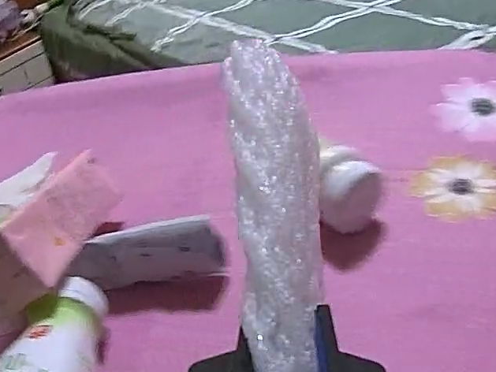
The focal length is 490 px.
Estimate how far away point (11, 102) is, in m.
0.487
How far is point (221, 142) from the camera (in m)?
0.368
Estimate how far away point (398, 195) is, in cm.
29.8
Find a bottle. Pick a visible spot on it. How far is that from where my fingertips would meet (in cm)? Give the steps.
Where the fingertips would meet: at (286, 334), depth: about 12.9 cm
Bottle: at (352, 187), depth: about 25.8 cm
Ahead = object depth - fingertip depth = 25.8 - 12.9 = 12.9 cm
Right of the fingertips: about 3.6 cm
Down from the fingertips: about -4.4 cm
Straight-line distance = sqrt(ahead^2 + right^2 + down^2) = sqrt(12.9^2 + 3.6^2 + (-4.4)^2) = 14.1 cm
